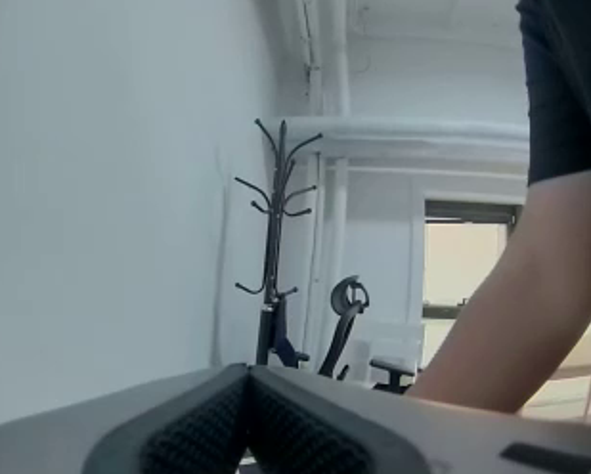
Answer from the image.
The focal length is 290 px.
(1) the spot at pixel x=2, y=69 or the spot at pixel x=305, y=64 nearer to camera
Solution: The closer one is the spot at pixel x=2, y=69.
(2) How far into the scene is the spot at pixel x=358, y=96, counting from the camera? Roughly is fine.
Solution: Looks like 205 centimetres.
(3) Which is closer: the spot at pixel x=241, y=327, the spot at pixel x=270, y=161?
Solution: The nearer one is the spot at pixel x=241, y=327.
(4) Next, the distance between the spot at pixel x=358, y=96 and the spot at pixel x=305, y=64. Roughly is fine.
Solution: They're about 48 centimetres apart.
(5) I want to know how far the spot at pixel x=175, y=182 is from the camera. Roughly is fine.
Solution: I'd say 82 centimetres.
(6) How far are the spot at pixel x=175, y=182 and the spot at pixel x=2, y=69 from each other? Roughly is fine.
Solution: Best guess: 57 centimetres.
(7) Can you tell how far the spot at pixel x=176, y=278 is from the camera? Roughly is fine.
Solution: It's about 87 centimetres away.
